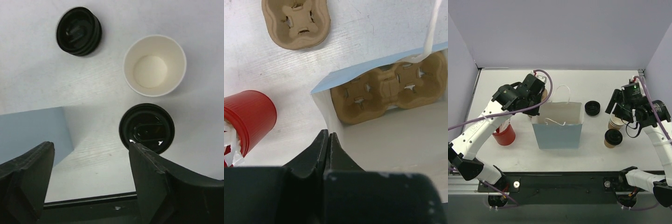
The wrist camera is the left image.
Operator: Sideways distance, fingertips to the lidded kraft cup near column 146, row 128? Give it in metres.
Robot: right 0.089 metres
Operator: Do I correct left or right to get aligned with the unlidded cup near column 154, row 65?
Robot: right
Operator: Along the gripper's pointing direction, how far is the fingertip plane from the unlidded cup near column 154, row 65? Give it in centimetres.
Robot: about 20.4 centimetres
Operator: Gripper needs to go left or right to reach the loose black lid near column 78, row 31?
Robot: left
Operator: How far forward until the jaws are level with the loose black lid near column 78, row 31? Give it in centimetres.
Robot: about 28.0 centimetres
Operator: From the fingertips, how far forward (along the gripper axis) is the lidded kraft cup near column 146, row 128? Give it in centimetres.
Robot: about 8.4 centimetres
